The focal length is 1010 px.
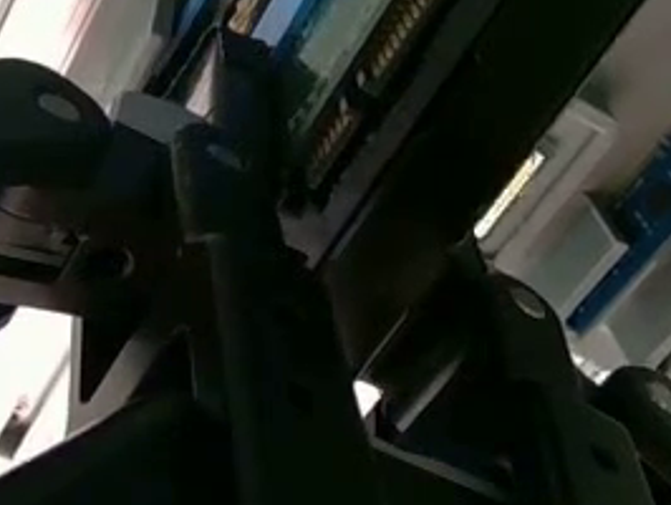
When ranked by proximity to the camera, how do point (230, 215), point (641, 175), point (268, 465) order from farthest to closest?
point (641, 175) > point (230, 215) > point (268, 465)

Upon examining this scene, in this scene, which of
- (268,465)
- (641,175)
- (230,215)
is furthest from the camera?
(641,175)

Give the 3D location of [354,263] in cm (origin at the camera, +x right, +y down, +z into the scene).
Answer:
(0.2, 0.1, 12.0)

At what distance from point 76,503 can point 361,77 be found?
62 millimetres

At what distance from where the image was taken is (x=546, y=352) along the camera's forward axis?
11.8cm

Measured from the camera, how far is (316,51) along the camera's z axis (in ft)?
0.444

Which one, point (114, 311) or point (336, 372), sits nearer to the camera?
point (336, 372)

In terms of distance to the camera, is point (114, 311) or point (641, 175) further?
point (641, 175)

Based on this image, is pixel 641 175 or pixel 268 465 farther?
pixel 641 175

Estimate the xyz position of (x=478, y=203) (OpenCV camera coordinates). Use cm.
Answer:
(1.6, -0.6, 11.5)

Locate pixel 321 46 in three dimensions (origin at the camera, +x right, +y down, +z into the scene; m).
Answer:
(-0.002, -0.028, 0.134)

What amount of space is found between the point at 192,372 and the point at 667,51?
22.4cm

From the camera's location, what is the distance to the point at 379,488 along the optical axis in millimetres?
79

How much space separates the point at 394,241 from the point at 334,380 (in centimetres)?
3.4

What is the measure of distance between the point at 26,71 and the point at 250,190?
0.029m

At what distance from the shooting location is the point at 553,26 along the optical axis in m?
0.104

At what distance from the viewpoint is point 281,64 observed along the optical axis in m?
0.147

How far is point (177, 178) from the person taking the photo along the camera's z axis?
113mm

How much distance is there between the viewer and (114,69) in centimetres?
25.4

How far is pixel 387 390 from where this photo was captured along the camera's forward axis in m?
0.132

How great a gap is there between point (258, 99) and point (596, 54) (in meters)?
0.049

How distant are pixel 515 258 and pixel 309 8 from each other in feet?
0.549

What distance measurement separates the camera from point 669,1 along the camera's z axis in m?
0.268
